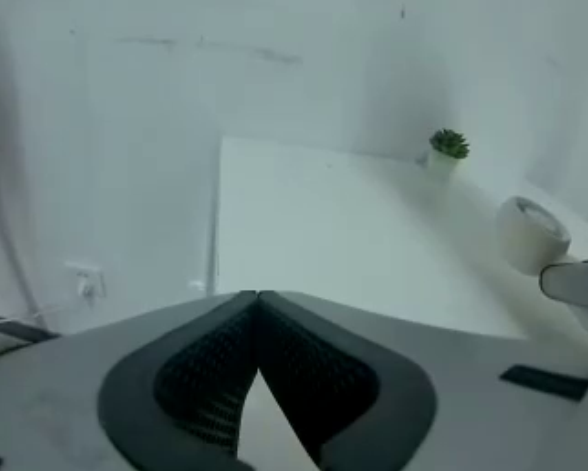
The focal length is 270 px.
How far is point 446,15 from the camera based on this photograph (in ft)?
1.164

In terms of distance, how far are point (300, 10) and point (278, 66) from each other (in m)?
0.091

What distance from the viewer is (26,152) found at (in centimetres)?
33.3

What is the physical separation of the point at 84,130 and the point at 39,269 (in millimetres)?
385

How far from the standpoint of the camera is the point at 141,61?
0.989 ft

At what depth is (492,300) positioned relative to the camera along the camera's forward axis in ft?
0.770

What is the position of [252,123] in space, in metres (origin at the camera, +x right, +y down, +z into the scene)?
(-0.062, -0.173, 0.400)

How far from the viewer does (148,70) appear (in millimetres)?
312

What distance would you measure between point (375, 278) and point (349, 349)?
156mm

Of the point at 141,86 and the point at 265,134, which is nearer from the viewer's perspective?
the point at 141,86

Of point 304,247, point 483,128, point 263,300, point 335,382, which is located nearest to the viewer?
point 335,382

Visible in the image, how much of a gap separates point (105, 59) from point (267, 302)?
1.365 feet

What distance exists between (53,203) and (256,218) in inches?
17.24

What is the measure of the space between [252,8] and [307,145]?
0.232 m

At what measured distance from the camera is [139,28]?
0.272 metres

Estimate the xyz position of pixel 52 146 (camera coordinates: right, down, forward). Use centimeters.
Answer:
(-40.5, -12.7, 34.1)

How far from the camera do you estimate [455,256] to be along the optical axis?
0.282 m

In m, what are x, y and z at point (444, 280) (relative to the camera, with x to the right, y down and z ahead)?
(0.135, 0.044, 0.246)

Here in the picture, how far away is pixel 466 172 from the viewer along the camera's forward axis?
1.804ft

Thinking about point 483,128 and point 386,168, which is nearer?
point 386,168

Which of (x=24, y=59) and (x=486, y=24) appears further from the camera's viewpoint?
(x=486, y=24)

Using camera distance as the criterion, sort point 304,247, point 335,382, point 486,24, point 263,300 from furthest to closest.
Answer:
point 486,24
point 304,247
point 263,300
point 335,382

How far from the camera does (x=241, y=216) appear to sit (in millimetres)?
251
